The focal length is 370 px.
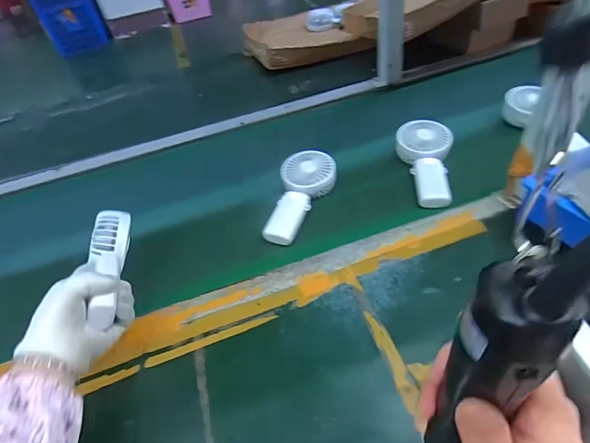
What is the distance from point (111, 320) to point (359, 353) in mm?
288

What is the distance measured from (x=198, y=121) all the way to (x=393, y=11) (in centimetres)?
57.7

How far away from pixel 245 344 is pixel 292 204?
0.747 ft

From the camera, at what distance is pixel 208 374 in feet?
1.406

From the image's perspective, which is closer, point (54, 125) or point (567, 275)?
point (567, 275)

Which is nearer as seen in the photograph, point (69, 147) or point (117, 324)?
point (117, 324)

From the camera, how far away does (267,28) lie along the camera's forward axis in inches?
42.57

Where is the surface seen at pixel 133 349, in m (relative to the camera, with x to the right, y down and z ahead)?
(-0.199, 0.158, 0.455)

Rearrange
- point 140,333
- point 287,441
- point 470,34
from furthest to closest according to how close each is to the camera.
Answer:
point 470,34 > point 140,333 > point 287,441

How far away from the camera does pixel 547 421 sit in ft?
0.608

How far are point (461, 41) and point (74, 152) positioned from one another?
98.3 cm

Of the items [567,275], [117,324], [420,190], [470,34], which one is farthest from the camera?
[470,34]

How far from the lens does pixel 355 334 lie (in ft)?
1.468

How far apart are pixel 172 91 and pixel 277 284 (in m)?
0.721

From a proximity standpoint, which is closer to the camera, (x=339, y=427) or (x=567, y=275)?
(x=567, y=275)

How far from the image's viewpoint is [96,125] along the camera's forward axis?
962 millimetres

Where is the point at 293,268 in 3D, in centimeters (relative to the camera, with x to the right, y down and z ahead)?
(-0.3, 6.7, 52.7)

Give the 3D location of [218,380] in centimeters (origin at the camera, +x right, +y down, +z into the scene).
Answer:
(-8.7, 18.1, 42.1)

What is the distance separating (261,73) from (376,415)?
0.886 metres

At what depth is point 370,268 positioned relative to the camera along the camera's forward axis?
505 millimetres

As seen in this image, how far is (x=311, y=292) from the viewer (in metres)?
0.489

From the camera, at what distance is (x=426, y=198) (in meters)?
0.565

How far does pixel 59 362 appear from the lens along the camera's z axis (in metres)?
0.356
